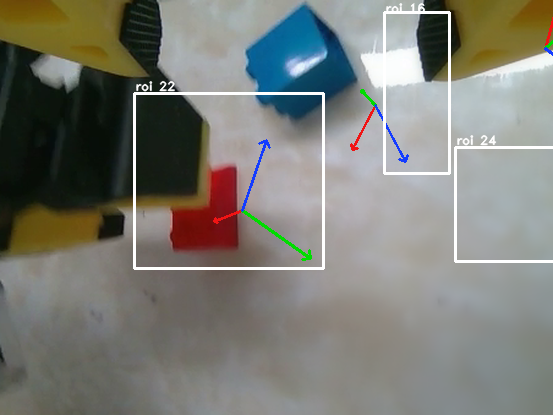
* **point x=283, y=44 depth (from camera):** 22.9 centimeters
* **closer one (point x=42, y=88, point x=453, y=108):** point x=42, y=88
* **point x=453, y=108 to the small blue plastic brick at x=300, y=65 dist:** 7.1 centimeters
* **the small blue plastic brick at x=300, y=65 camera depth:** 22.3 centimeters
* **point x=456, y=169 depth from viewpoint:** 20.8 centimeters
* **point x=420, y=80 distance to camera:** 22.3 centimeters
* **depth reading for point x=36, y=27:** 7.3 centimeters
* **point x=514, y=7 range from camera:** 6.4 centimeters
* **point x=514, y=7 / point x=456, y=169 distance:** 15.2 centimeters
